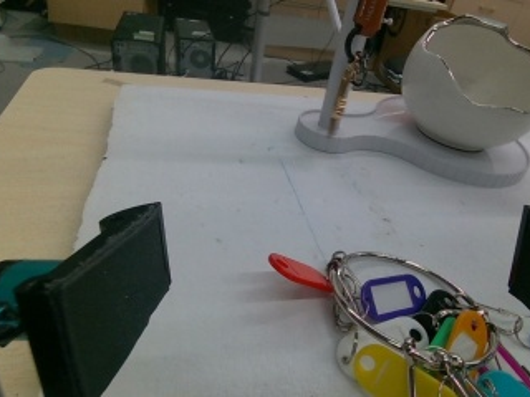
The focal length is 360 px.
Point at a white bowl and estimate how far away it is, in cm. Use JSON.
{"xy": [479, 88], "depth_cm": 39.0}
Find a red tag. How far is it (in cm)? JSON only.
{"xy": [292, 268], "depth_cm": 18.2}
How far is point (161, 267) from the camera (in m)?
0.085
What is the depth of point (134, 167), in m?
0.258
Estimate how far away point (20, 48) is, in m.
1.900
